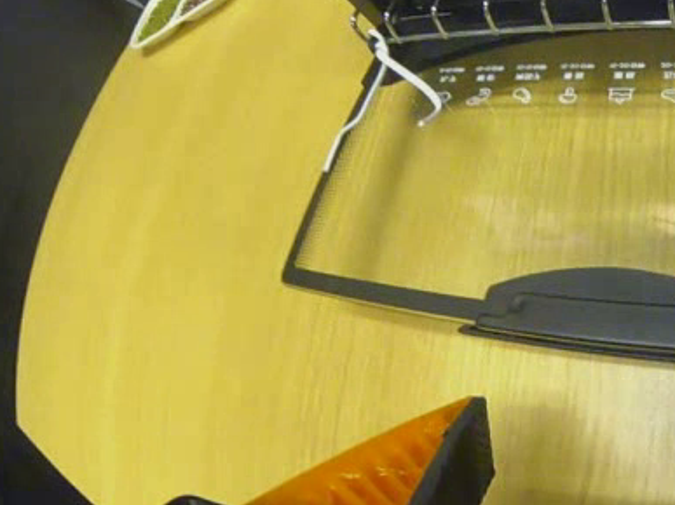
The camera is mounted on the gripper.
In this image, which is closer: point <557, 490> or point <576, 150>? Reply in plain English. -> Point <557, 490>, I think.
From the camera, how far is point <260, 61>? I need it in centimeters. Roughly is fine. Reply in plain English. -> Estimated at 33cm.
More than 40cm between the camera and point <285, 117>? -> no
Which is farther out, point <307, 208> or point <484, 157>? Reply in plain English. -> Looks like point <307, 208>.
